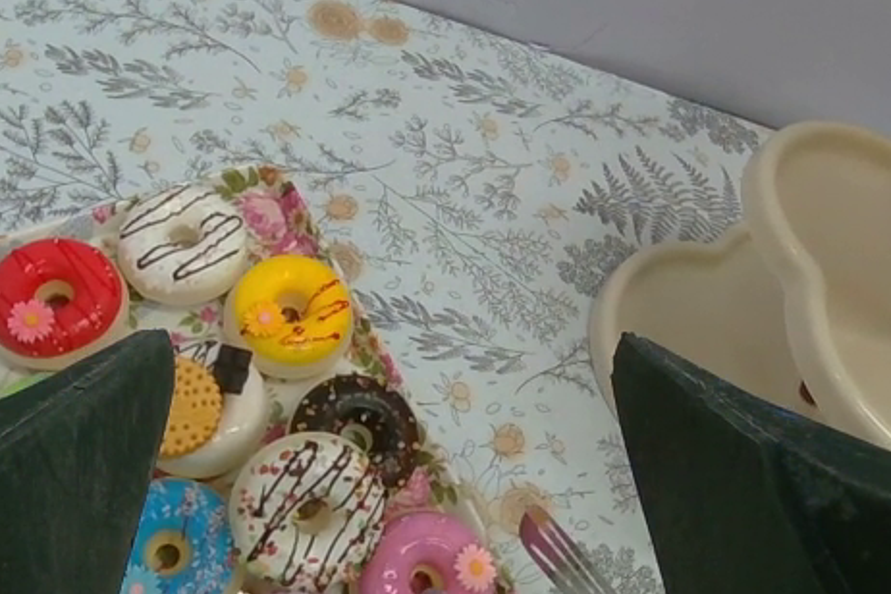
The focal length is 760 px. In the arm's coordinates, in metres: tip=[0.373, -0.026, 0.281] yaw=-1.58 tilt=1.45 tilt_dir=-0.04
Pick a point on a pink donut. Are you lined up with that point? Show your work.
Pink donut: at (423, 573)
Spot straight below the gripper: (268, 558)
Gap right in the image ~ 0.074 m
Gap up in the image ~ 0.003 m
Image right, in the arm's axes = (cos(yaw), sin(yaw)) = (cos(-1.58), sin(-1.58)) = (-0.009, -1.000)
Image up, in the arm's axes = (-sin(yaw), cos(yaw)) = (1.000, -0.009)
Move = gap right * image right + gap up * image up = 0.074 * (-0.009, -1.000) + 0.003 * (1.000, -0.009) = (0.002, -0.074) m
New position = tip + move = (0.373, -0.026) + (0.002, -0.074) = (0.375, -0.100) m
Length of the move = sqrt(0.002**2 + (-0.074)**2) = 0.074 m
Lined up (within 0.02 m)? 0.074 >= 0.02, so no
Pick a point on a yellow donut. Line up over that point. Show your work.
Yellow donut: at (290, 311)
Spot straight below the gripper: (268, 558)
Gap right in the image ~ 0.003 m
Gap up in the image ~ 0.137 m
Image right, in the arm's axes = (cos(yaw), sin(yaw)) = (cos(-1.58), sin(-1.58)) = (-0.009, -1.000)
Image up, in the arm's axes = (-sin(yaw), cos(yaw)) = (1.000, -0.009)
Move = gap right * image right + gap up * image up = 0.003 * (-0.009, -1.000) + 0.137 * (1.000, -0.009) = (0.137, -0.004) m
New position = tip + move = (0.373, -0.026) + (0.137, -0.004) = (0.510, -0.030) m
Length of the move = sqrt(0.137**2 + (-0.004)**2) = 0.137 m
Lined up already (within 0.02 m)? 0.137 >= 0.02, so no
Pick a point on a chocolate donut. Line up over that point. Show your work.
Chocolate donut: at (353, 419)
Spot straight below the gripper: (268, 558)
Gap right in the image ~ 0.038 m
Gap up in the image ~ 0.074 m
Image right, in the arm's axes = (cos(yaw), sin(yaw)) = (cos(-1.58), sin(-1.58)) = (-0.009, -1.000)
Image up, in the arm's axes = (-sin(yaw), cos(yaw)) = (1.000, -0.009)
Move = gap right * image right + gap up * image up = 0.038 * (-0.009, -1.000) + 0.074 * (1.000, -0.009) = (0.074, -0.039) m
New position = tip + move = (0.373, -0.026) + (0.074, -0.039) = (0.447, -0.065) m
Length of the move = sqrt(0.074**2 + (-0.039)**2) = 0.084 m
Lined up already (within 0.02 m)? 0.084 >= 0.02, so no
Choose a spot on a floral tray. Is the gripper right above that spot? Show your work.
Floral tray: at (267, 211)
Spot straight below the gripper: (268, 558)
Gap right in the image ~ -0.017 m
Gap up in the image ~ 0.206 m
Image right, in the arm's axes = (cos(yaw), sin(yaw)) = (cos(-1.58), sin(-1.58)) = (-0.009, -1.000)
Image up, in the arm's axes = (-sin(yaw), cos(yaw)) = (1.000, -0.009)
Move = gap right * image right + gap up * image up = -0.017 * (-0.009, -1.000) + 0.206 * (1.000, -0.009) = (0.206, 0.015) m
New position = tip + move = (0.373, -0.026) + (0.206, 0.015) = (0.579, -0.011) m
Length of the move = sqrt(0.206**2 + 0.015**2) = 0.207 m
Lined up (within 0.02 m)? 0.207 >= 0.02, so no
